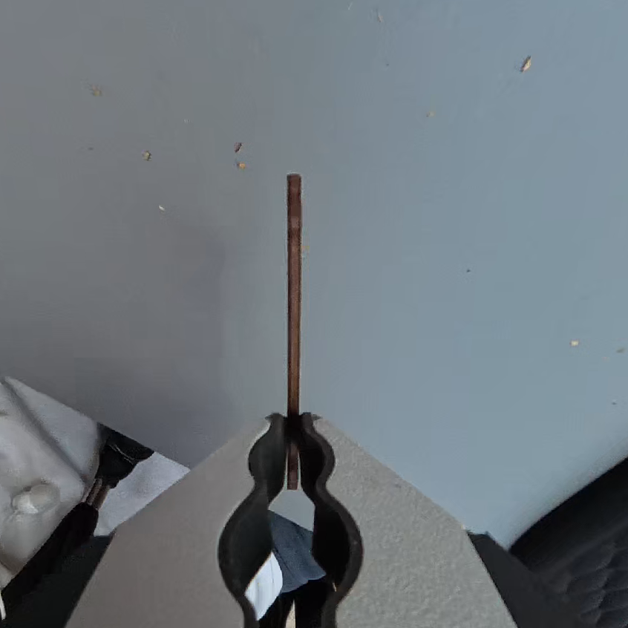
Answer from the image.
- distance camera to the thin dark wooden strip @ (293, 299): 5in
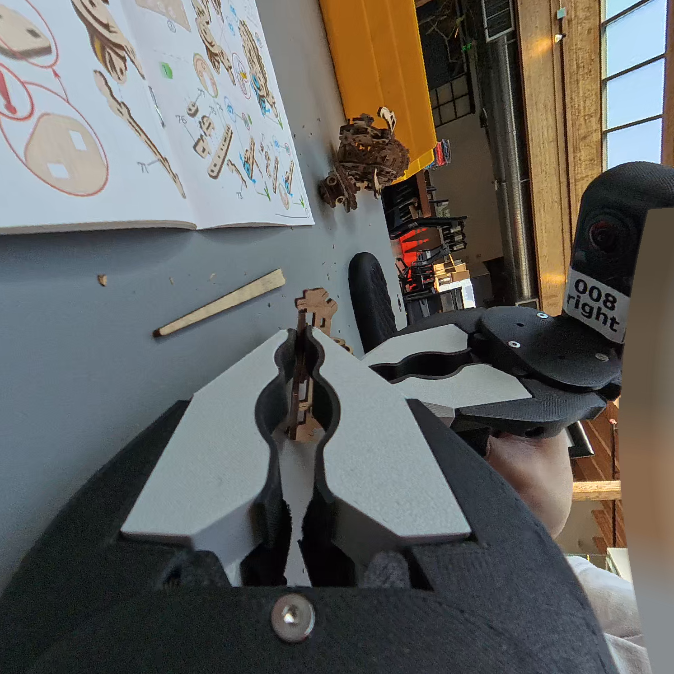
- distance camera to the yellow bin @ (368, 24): 18in
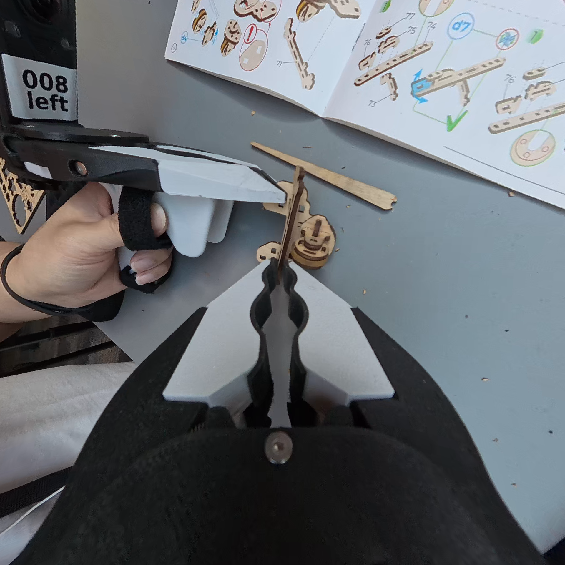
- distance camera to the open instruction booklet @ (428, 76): 5in
